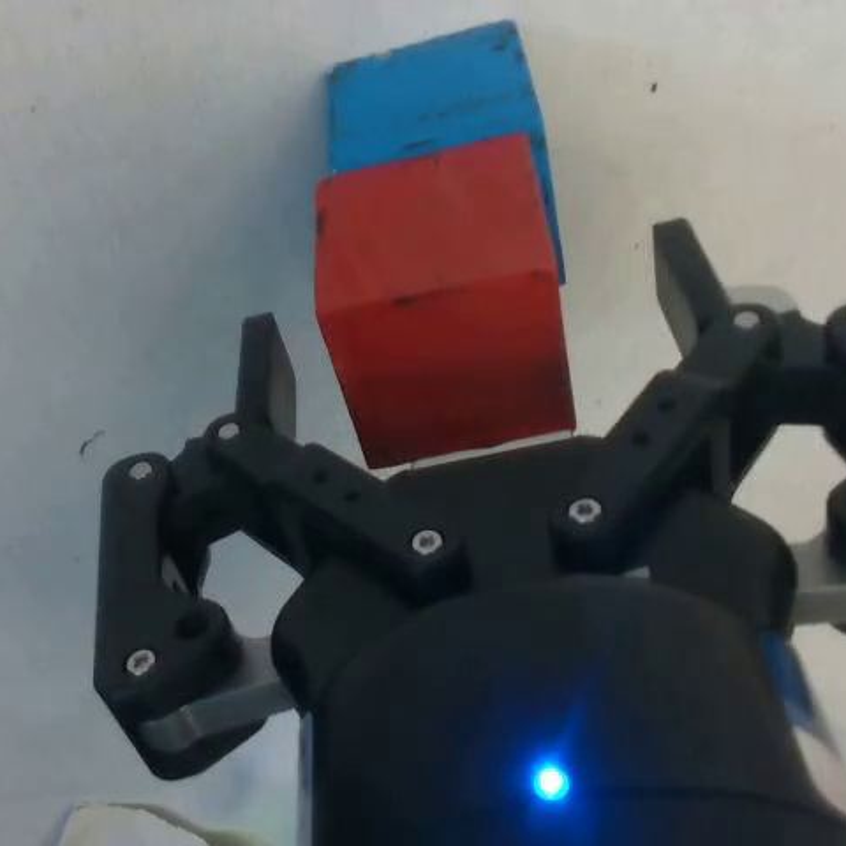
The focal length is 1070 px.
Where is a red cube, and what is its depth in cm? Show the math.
Pixel: (441, 321)
Edge pixels: (321, 327), (558, 278)
Apparent size = √((558 - 321)² + (327 - 278)²) = 242 px
Real size ≈ 4.5 cm
Depth = focal length × real size / apparent size = 1070 × 4.5 / 242 = 19.9 cm
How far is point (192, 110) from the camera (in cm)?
29.1
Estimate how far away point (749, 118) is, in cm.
29.5
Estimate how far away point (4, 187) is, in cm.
30.8
